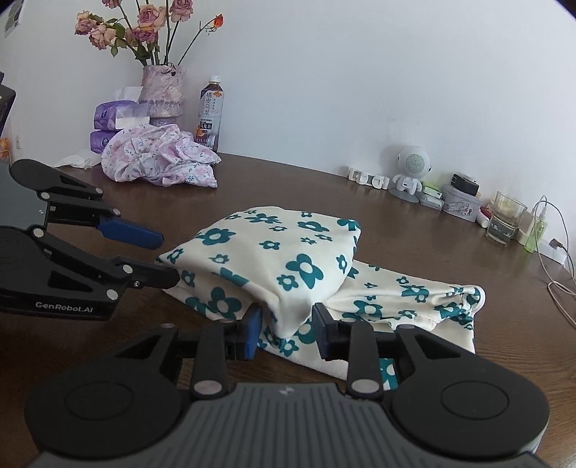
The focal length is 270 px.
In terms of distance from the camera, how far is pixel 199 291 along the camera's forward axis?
186mm

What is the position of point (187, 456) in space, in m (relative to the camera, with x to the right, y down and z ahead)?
(-0.017, 0.037, 0.033)

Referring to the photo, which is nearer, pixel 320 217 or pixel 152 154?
pixel 320 217

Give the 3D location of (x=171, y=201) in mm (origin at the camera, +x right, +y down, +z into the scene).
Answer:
(-173, -63, 373)

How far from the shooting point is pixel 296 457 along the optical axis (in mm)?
35

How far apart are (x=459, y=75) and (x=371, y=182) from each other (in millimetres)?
400

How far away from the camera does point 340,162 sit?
26.41 inches

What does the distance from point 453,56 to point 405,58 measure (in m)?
0.14

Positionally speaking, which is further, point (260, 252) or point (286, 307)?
point (260, 252)

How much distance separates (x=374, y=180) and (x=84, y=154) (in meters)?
0.74

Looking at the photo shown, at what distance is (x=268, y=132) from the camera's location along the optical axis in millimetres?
669

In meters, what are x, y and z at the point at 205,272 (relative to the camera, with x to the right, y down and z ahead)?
(-0.056, 0.020, 0.179)

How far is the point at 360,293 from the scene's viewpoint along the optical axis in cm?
22.0

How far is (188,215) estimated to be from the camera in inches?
13.44

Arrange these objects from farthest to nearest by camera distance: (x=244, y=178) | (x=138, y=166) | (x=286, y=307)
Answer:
1. (x=244, y=178)
2. (x=138, y=166)
3. (x=286, y=307)

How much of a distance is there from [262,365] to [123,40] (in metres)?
0.79

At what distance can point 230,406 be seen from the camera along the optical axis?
0.05 meters

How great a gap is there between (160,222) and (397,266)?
0.997 ft

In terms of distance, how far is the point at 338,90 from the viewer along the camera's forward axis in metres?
0.59

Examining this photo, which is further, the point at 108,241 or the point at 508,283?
the point at 508,283

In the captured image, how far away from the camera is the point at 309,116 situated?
2.079 ft

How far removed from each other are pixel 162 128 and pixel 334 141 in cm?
41.7

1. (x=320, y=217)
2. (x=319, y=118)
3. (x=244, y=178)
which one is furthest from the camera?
(x=319, y=118)
